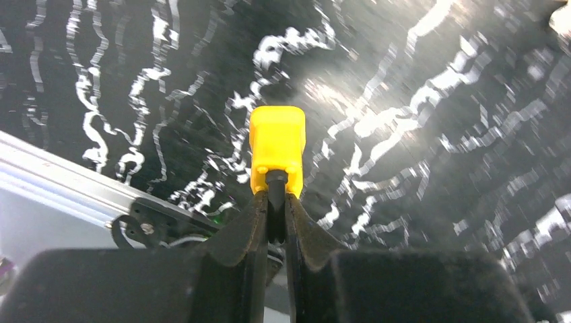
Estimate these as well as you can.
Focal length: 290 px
1. Distance of the yellow padlock at (276, 145) from the gripper fingertips?
a: 4.8 cm
b: 3.0 cm
b
2. how far to the aluminium rail at (67, 176) from the fingertips
a: 44.1 cm
b: 30.7 cm
c: 21.4 cm
d: 63.3 cm
b
